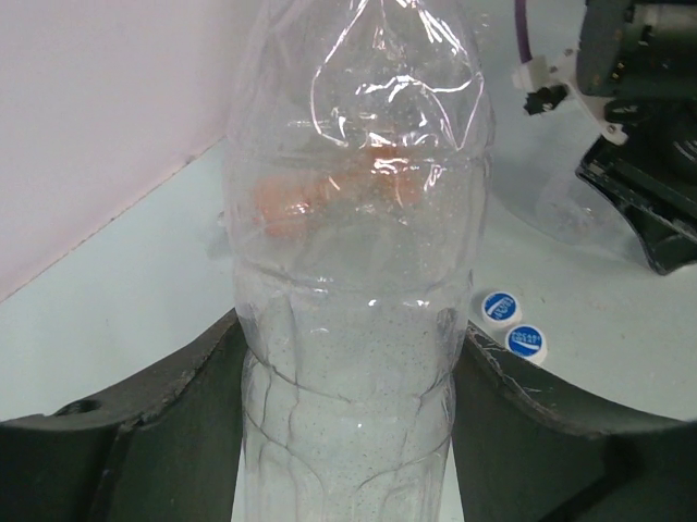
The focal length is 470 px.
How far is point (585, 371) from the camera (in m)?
0.339
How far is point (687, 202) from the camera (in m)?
0.273
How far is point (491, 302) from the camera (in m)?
0.376
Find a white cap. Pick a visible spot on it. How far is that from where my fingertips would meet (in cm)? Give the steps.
Where the fingertips would meet: pixel (350, 317), depth ≈ 14.9 cm
White cap: pixel (526, 343), depth ≈ 34.9 cm
Ahead = object depth − fingertip depth = 34.9 − 14.9 = 20.0 cm
Right of the fingertips ≈ 12.8 cm
Down from the fingertips ≈ 4.3 cm
Distance = √(ahead² + right² + down²) = √(20.0² + 12.8² + 4.3²) = 24.1 cm
